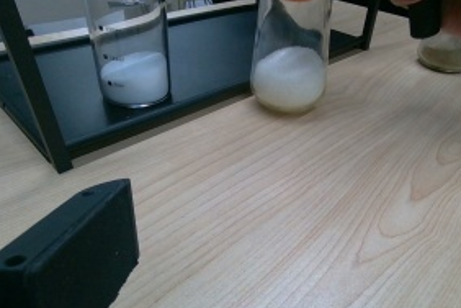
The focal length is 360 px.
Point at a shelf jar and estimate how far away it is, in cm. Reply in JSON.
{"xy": [126, 49], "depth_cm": 26.1}
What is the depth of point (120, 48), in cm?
26.0
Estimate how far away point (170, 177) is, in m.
0.239
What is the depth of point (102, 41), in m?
0.259
